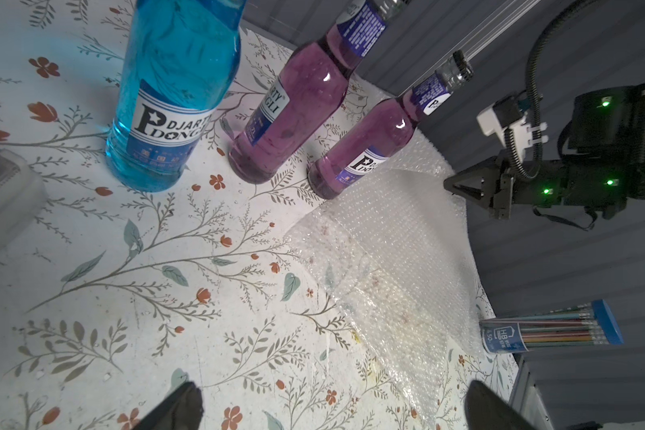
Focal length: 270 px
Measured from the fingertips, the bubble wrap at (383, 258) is 340 millimeters away.
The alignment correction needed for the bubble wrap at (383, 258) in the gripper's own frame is 83 millimeters right and 126 millimeters down.
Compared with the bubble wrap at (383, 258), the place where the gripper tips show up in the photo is lower.
